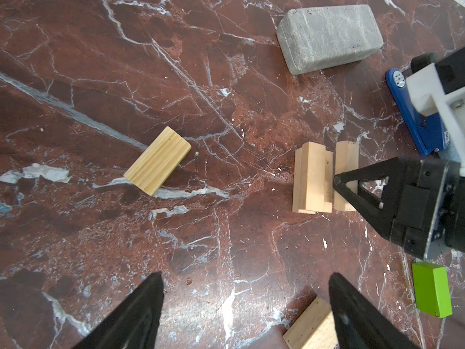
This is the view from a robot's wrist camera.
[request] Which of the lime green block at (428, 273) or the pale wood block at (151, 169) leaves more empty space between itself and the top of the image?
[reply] the lime green block
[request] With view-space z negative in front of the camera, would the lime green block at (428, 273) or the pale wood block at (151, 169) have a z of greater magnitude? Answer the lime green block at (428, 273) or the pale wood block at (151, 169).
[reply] the lime green block
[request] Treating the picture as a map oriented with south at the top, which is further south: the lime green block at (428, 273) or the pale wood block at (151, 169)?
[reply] the pale wood block
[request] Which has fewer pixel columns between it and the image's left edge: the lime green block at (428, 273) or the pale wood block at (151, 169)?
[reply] the pale wood block
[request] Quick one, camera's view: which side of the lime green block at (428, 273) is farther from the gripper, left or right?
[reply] right
